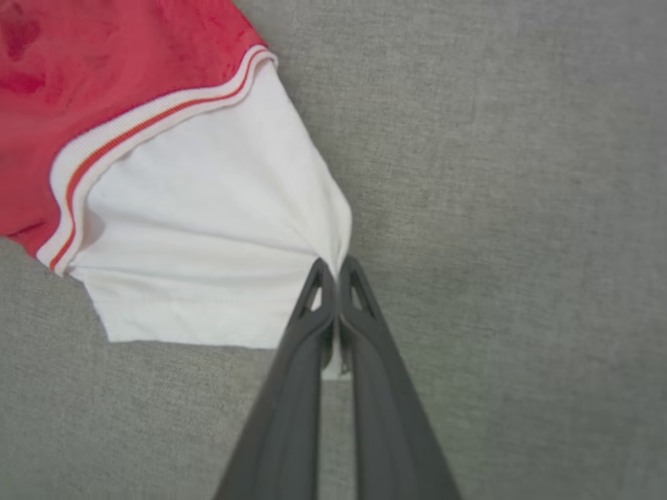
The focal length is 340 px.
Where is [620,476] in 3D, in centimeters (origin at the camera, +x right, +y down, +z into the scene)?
(11.1, 8.8, 12.5)

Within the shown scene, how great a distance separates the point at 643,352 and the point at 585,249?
4.6 centimetres

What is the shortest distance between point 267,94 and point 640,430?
20.3cm

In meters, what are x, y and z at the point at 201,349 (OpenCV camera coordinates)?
(-0.059, 0.044, 0.151)

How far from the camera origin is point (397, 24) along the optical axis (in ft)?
0.520

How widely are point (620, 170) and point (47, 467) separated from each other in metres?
0.301

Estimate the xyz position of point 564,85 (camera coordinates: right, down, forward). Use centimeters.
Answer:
(10.2, -7.3, 14.5)

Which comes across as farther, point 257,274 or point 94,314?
point 94,314

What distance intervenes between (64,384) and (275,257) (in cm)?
13.0

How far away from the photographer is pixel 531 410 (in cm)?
13.2

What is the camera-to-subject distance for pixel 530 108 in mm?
145

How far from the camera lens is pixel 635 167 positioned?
137mm

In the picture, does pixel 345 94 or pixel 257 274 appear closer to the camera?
pixel 257 274

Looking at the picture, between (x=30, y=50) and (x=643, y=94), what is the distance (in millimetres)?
309

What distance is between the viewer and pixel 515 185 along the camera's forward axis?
0.141 metres

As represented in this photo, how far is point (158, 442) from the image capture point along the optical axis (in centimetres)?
15.2

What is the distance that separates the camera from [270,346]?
14.3 centimetres

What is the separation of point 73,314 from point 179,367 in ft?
0.205

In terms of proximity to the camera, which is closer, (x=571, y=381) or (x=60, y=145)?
(x=571, y=381)

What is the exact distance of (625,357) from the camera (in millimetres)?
129

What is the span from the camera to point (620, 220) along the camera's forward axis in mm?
135
